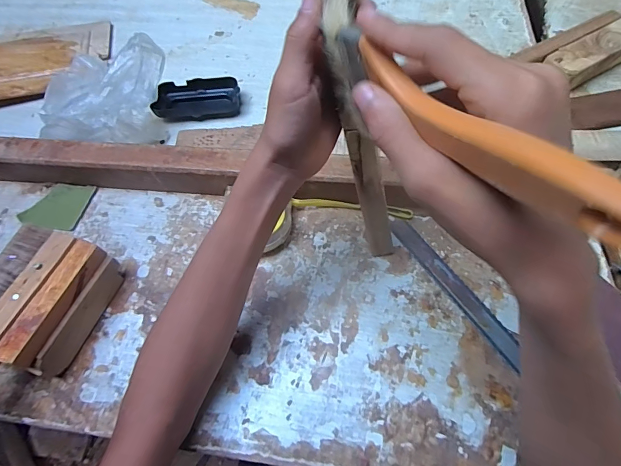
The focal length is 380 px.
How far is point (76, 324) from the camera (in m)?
0.350
